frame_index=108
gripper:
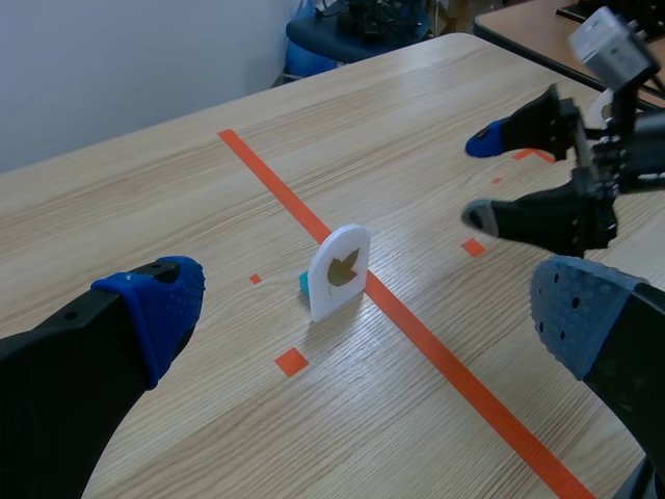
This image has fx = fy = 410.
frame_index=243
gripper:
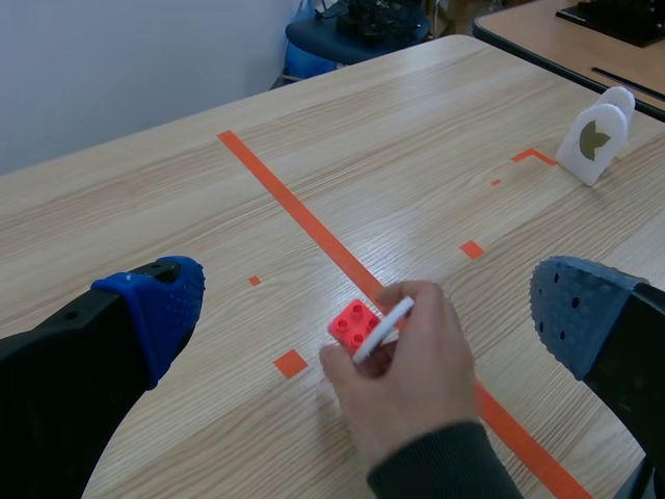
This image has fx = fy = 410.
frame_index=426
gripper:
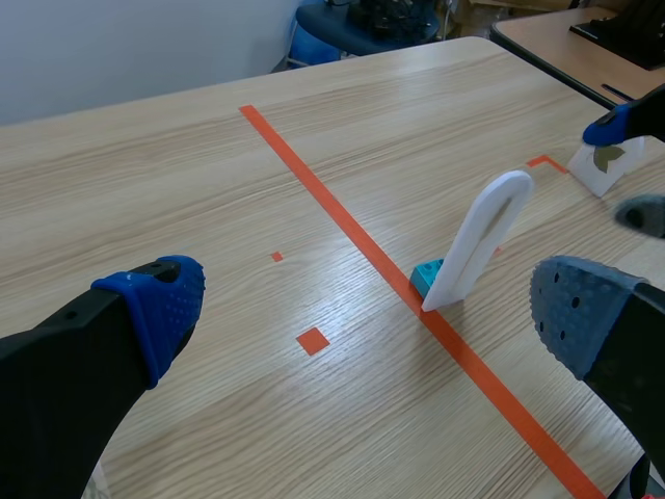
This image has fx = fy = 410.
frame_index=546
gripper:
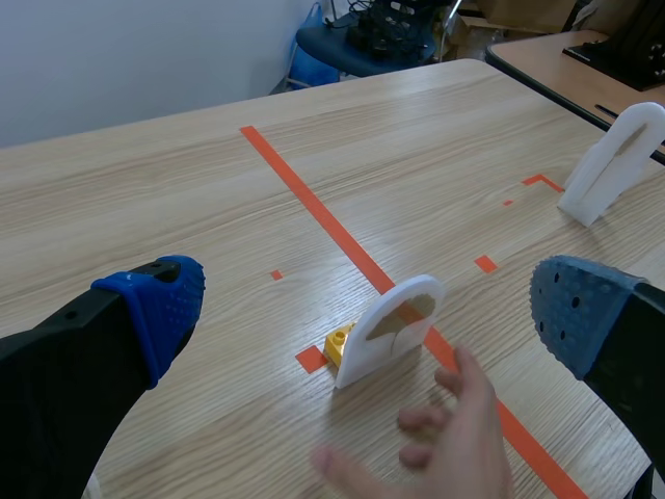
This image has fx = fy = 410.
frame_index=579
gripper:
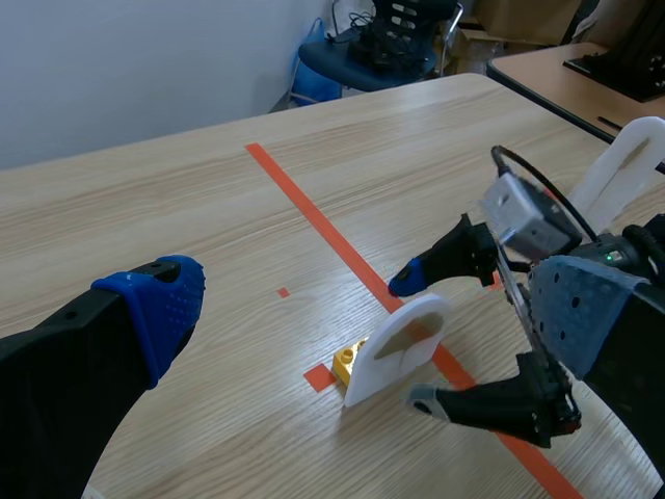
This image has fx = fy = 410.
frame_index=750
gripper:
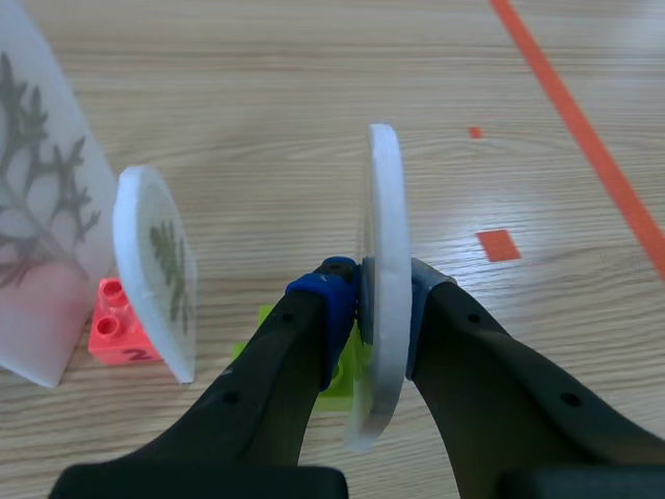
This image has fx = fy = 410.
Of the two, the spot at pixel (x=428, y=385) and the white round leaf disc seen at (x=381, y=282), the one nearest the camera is the white round leaf disc seen at (x=381, y=282).
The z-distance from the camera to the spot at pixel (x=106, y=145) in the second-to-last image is 96.3 cm.
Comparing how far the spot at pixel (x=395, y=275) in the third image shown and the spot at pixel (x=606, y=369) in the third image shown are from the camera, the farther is the spot at pixel (x=395, y=275) in the third image shown.
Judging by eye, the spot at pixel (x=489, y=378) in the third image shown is 32.7 cm from the camera.
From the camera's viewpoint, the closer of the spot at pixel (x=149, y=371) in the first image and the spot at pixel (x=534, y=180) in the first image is the spot at pixel (x=149, y=371) in the first image.
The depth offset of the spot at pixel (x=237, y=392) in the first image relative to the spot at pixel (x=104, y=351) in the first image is 22.8 cm.
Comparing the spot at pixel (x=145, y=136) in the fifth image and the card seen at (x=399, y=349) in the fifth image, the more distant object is the spot at pixel (x=145, y=136) in the fifth image.
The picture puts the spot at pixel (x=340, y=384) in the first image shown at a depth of 31.4 cm.
